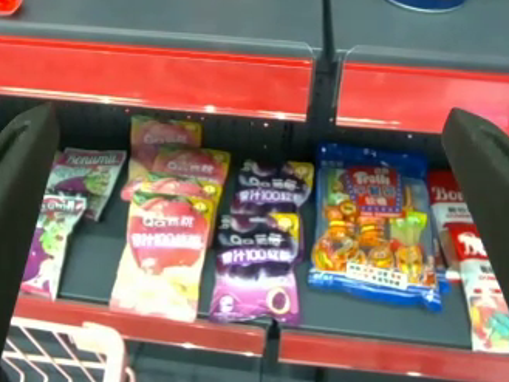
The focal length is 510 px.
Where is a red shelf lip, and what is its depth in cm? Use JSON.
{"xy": [50, 68], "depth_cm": 35.2}
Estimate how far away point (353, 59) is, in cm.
32.4
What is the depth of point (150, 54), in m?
0.337
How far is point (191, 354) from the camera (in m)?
0.713
